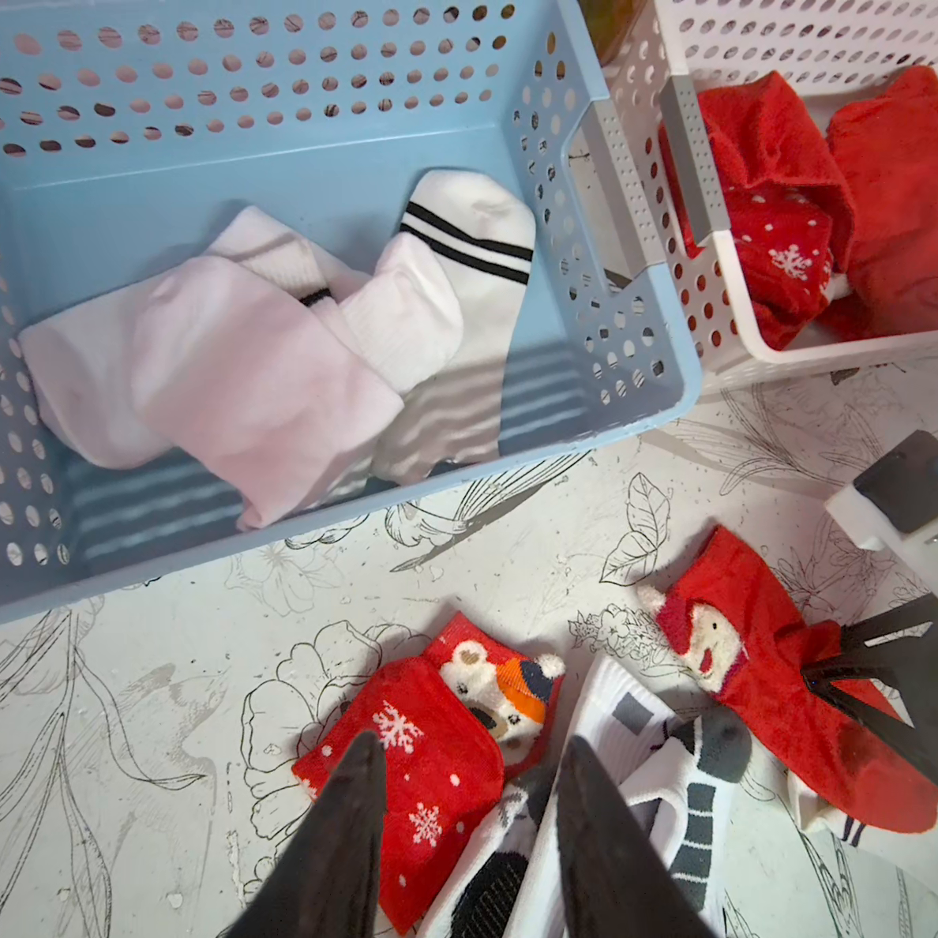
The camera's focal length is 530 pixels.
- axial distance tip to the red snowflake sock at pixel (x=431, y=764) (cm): 9.6
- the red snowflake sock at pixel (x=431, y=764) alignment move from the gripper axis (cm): 1.9 left, 13.5 down
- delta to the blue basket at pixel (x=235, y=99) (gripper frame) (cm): 11.6 left, 12.0 up, 24.5 forward
